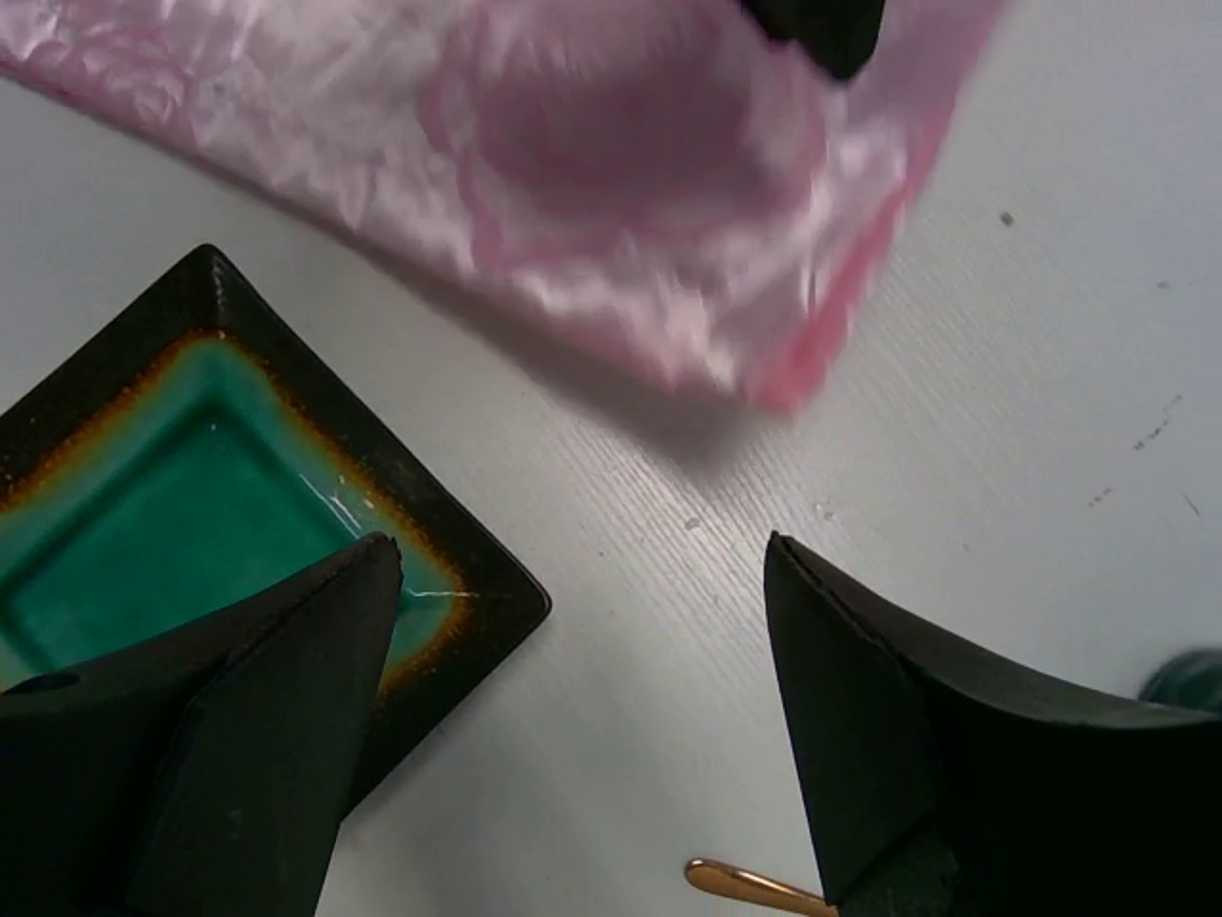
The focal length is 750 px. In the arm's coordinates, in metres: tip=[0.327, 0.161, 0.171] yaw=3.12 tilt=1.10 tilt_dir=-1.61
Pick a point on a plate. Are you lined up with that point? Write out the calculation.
Plate: at (172, 497)
Where the gripper would land, going straight down: (587, 589)
Error right in the image ≈ -0.167 m
Error up in the image ≈ 0.034 m
Image right, in the arm's axes = (cos(yaw), sin(yaw)) = (cos(3.12), sin(3.12)) = (-1.000, 0.022)
Image up, in the arm's axes = (-sin(yaw), cos(yaw)) = (-0.022, -1.000)
Move = error right × image right + error up × image up = -0.167 × (-1.000, 0.022) + 0.034 × (-0.022, -1.000) = (0.166, -0.038) m
Target = tip + move = (0.327, 0.161) + (0.166, -0.038) = (0.493, 0.123) m
Distance to move = √(0.166² + (-0.038)²) = 0.170 m
Lined up (within 0.02 m)? 0.170 ≥ 0.02, so no
